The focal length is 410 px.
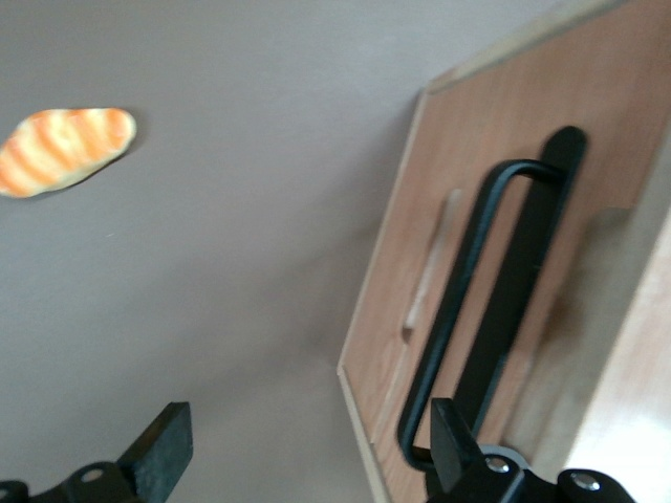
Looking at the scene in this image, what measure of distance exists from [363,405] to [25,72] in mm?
421

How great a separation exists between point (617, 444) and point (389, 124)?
34.2cm

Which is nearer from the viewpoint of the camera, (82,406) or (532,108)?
(532,108)

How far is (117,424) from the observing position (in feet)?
1.47

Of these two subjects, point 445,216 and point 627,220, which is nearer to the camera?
point 627,220

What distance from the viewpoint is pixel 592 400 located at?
0.15 metres

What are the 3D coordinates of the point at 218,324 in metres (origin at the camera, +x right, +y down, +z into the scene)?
(-0.130, 0.073, 0.440)

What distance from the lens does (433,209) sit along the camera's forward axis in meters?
0.32

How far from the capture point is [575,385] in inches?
6.16

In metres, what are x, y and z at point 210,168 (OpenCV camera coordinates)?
(-0.127, -0.089, 0.403)

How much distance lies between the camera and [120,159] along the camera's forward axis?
38.8 cm

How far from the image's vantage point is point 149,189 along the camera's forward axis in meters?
0.40

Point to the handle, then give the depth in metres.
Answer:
(453,294), 0.194 metres

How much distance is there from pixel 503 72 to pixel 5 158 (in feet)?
1.33

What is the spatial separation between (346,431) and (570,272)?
1.293 feet

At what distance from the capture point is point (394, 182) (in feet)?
1.41

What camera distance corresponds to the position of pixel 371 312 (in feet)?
1.31

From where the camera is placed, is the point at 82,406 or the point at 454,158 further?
the point at 82,406
